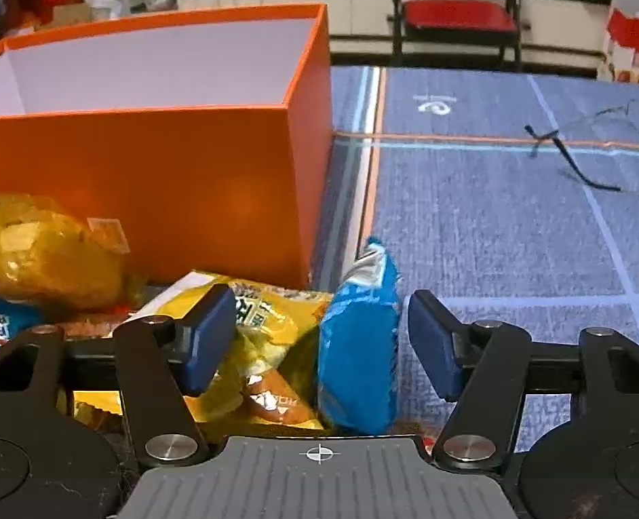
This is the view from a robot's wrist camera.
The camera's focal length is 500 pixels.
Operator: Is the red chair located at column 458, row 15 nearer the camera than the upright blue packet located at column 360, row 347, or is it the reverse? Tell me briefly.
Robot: Should be the upright blue packet.
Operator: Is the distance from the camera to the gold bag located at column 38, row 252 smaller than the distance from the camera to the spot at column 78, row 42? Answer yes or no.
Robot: Yes.
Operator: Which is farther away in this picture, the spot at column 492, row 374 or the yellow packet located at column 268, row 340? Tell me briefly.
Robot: I'd go with the yellow packet located at column 268, row 340.
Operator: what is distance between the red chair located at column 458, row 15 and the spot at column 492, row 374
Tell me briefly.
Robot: Roughly 1.164 m.
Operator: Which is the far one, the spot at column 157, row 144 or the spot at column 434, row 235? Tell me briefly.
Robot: The spot at column 434, row 235.
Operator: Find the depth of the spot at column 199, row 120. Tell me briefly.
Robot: The depth is 0.191 m.
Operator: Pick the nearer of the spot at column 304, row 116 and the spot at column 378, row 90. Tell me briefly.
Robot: The spot at column 304, row 116, it seems.
